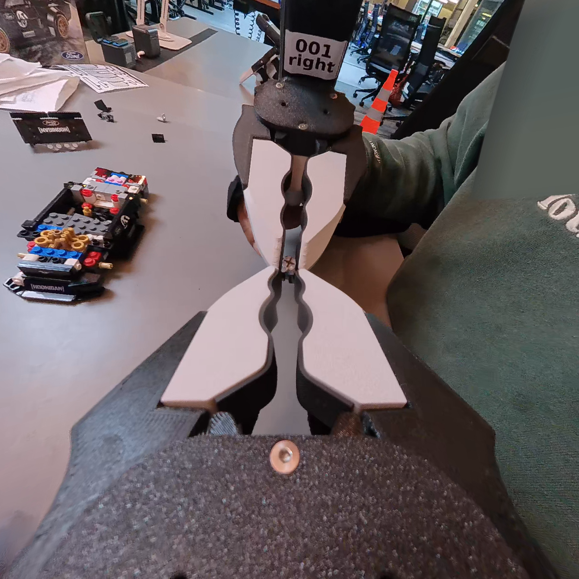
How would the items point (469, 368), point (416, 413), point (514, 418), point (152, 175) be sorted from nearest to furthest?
1. point (416, 413)
2. point (514, 418)
3. point (469, 368)
4. point (152, 175)

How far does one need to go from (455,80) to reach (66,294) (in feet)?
3.195

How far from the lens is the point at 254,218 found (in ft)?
0.483

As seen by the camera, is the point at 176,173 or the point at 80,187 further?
the point at 176,173

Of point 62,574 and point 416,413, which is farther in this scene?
point 416,413

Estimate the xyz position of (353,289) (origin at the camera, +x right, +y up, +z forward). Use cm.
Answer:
(7.3, 0.1, 27.6)

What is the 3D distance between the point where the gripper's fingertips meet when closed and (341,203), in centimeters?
5.8

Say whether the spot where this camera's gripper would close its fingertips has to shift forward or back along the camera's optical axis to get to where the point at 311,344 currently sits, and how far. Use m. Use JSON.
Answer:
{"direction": "back", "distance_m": 0.063}

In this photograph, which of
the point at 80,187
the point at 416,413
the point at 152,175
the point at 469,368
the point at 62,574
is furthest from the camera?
the point at 152,175

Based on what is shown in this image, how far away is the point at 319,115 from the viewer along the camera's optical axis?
0.171 meters

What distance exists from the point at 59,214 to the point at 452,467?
0.981ft

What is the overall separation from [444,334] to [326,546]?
0.196m

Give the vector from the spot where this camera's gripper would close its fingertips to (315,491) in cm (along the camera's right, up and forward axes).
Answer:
(0.6, -4.6, -9.9)

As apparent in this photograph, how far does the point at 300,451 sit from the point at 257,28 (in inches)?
157.66

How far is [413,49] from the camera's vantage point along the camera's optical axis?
3.296 metres

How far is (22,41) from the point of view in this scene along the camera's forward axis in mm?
379

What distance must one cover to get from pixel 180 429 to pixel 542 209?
235 millimetres

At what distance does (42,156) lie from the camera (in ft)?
0.927

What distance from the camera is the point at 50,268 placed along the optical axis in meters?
0.178

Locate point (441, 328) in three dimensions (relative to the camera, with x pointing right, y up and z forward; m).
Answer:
(0.124, -0.032, 0.199)

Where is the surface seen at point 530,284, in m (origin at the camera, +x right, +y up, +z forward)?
(0.153, 0.003, 0.154)

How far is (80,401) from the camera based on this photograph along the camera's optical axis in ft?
0.509

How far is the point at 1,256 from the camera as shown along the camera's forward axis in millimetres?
199

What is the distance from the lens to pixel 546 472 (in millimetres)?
120

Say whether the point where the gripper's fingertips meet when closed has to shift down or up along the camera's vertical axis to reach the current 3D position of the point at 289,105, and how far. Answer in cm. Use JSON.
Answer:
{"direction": "up", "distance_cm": 11.9}

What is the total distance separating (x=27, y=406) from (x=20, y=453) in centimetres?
2.6

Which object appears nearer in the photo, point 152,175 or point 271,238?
point 271,238
